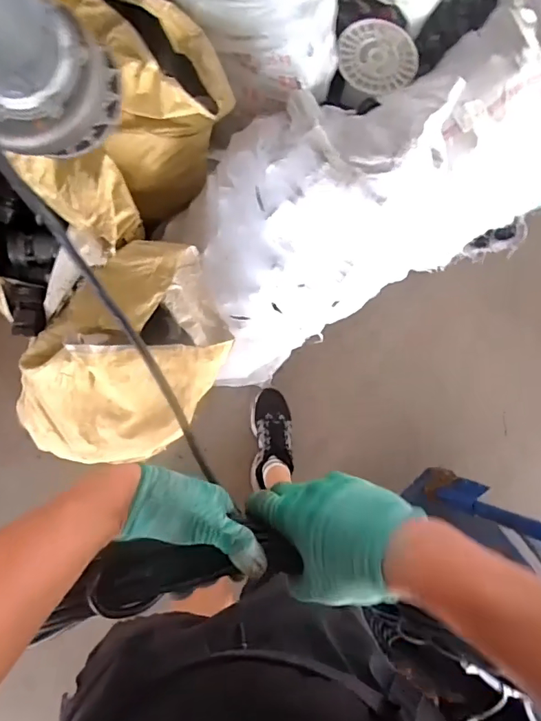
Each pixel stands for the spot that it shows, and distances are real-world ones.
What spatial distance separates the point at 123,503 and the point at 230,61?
104.8cm

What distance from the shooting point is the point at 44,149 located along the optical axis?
56.0cm

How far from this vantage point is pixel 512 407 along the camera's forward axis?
1.46 metres

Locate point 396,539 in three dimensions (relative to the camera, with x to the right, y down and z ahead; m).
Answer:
(0.095, 0.134, 0.358)

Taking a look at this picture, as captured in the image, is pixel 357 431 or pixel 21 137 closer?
pixel 21 137

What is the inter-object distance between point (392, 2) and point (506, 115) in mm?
469

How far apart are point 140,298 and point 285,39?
2.147 feet

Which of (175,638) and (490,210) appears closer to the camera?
(175,638)

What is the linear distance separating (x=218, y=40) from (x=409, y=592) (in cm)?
111.4

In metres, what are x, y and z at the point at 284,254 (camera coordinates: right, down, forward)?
(0.026, -0.194, 0.874)

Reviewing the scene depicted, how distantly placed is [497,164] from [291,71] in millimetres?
563

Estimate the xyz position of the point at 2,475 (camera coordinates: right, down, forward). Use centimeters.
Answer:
(-72.0, 30.8, 127.5)

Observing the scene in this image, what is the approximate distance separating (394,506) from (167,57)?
1036mm

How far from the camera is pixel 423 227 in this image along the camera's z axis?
3.607ft

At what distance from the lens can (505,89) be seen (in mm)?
1182

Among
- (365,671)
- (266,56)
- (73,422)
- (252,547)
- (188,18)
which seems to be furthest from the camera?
(266,56)

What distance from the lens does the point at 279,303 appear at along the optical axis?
92.8 cm

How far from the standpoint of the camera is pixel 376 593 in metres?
0.35

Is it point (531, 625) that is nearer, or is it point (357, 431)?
point (531, 625)

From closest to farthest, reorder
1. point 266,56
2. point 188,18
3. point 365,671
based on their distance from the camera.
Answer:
point 365,671 → point 188,18 → point 266,56

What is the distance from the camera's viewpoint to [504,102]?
3.899 feet

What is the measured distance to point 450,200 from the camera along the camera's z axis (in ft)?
3.75

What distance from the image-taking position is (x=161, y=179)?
3.419 ft
